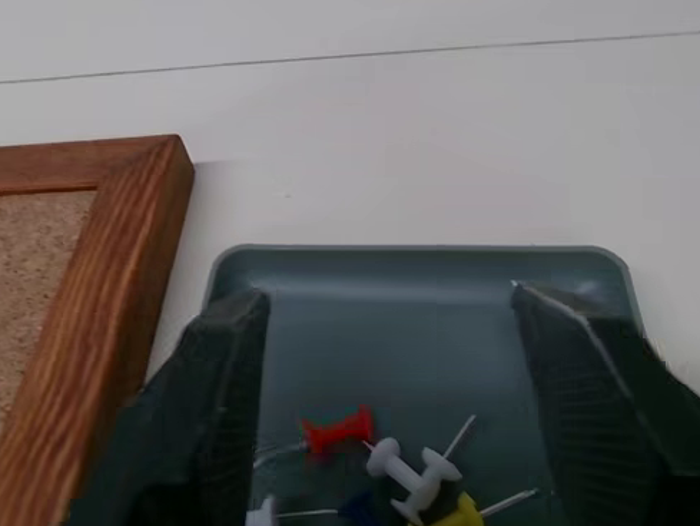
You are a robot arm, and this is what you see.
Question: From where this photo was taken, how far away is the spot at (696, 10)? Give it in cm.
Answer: 20.5 cm

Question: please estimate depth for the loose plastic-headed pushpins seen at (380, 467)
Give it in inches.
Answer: 4.4 in

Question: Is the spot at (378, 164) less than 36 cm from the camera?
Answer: Yes

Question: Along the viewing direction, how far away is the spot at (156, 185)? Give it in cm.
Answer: 14.6 cm

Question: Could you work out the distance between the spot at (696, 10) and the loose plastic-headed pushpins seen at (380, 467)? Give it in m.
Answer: 0.202 m

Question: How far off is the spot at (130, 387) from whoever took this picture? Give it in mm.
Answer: 122 mm

